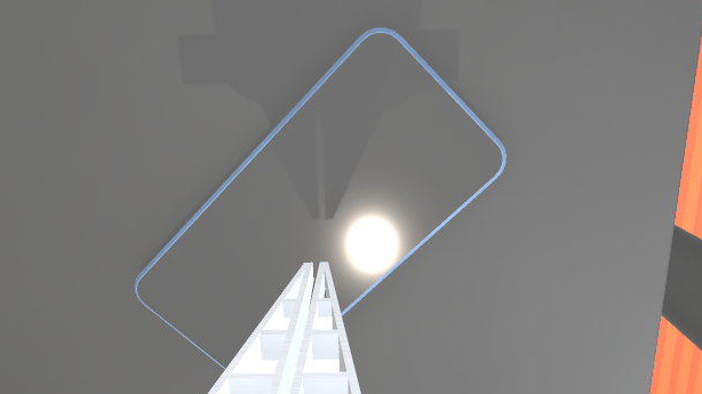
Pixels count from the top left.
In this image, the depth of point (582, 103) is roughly 18.4 cm.
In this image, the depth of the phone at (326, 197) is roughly 19.1 cm.
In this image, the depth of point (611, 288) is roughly 20.7 cm.
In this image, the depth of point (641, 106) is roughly 18.4 cm.
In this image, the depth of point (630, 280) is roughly 20.6 cm.
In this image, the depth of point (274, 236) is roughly 19.7 cm.
